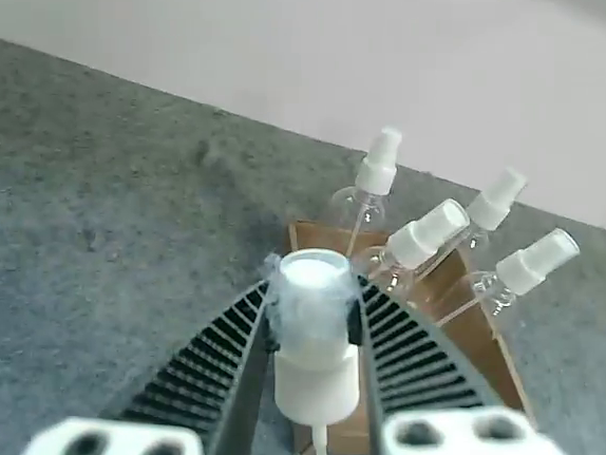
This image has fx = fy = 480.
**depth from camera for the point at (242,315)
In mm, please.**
115 millimetres

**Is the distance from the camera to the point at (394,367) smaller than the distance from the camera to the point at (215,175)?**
Yes

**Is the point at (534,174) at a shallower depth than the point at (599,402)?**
No

